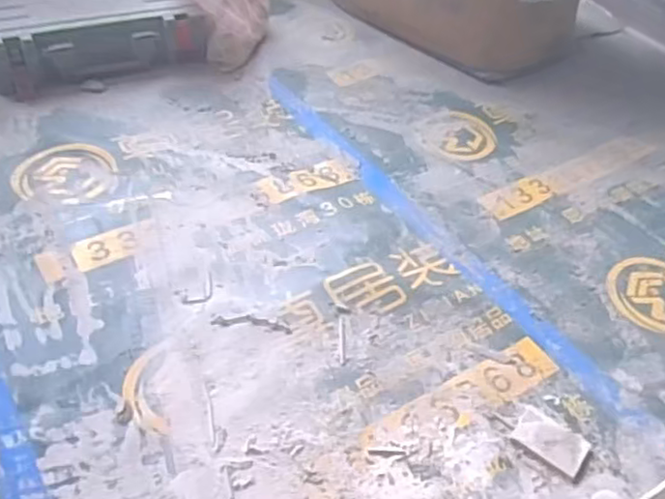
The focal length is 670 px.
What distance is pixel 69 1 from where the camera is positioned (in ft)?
4.539

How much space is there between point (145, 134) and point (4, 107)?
27.7cm

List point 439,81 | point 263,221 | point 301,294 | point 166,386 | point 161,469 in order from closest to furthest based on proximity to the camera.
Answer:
point 161,469
point 166,386
point 301,294
point 263,221
point 439,81

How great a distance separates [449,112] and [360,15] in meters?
0.435

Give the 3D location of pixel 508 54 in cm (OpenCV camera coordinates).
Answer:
(38.1, -42.0, 144.1)

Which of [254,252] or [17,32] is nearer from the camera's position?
[254,252]

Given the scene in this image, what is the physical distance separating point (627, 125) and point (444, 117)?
0.384 metres

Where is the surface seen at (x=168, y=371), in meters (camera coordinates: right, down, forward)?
(-0.214, 0.160, 0.871)

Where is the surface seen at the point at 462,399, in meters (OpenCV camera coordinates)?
(0.172, 0.199, 0.877)

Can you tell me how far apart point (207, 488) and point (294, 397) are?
0.159 metres

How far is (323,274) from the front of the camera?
39.84 inches

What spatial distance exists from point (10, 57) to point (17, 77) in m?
0.037

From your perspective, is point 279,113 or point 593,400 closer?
point 593,400

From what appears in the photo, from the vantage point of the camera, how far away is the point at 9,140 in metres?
1.204

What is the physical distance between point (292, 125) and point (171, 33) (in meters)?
0.326

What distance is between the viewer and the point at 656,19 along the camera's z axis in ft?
5.540

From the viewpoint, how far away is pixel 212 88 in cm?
136.7

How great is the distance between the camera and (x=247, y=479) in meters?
0.774

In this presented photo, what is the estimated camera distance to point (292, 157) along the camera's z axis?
122.8cm

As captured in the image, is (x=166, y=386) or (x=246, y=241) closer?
(x=166, y=386)

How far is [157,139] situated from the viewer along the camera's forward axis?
122.3 centimetres

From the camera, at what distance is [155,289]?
97.0cm

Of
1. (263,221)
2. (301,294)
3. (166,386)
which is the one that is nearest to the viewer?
(166,386)
